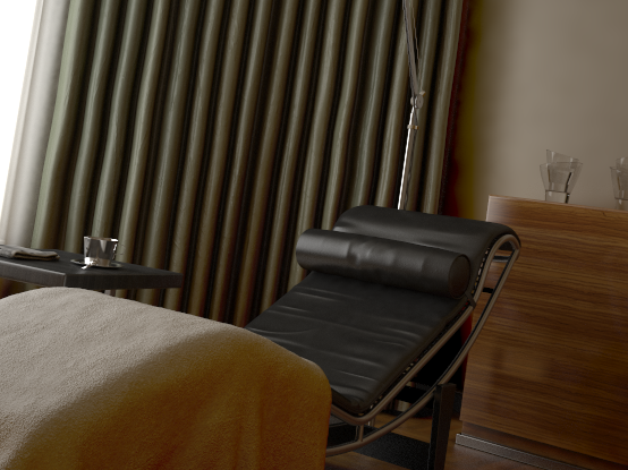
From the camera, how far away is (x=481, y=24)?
163 inches

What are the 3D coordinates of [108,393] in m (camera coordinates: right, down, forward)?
(-0.36, 0.28, 1.86)

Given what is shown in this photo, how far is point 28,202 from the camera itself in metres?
3.87

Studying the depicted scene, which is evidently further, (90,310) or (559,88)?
(559,88)

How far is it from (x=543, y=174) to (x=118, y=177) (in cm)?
158

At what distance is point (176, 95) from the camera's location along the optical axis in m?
3.82

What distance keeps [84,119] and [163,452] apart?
6.96 feet

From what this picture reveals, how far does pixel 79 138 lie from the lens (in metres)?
3.88

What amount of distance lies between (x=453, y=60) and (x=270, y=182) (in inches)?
34.8

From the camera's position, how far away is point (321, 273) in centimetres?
317

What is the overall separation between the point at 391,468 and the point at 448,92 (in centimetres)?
154

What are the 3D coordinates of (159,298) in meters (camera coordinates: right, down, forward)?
(-0.58, 0.24, 3.91)

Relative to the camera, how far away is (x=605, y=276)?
3.29m

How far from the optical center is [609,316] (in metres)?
3.28

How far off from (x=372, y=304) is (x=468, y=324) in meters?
1.26

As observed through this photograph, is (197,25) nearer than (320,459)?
No

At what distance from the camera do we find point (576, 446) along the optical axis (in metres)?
3.33

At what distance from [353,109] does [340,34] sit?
0.99ft

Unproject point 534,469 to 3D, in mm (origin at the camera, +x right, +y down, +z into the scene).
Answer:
(740, 782, 3390)

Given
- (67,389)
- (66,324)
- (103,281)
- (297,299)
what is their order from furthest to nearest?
(297,299)
(103,281)
(66,324)
(67,389)

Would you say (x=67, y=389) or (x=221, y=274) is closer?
(x=67, y=389)

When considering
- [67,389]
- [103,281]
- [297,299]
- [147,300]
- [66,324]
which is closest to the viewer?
[67,389]

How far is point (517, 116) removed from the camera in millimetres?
4004
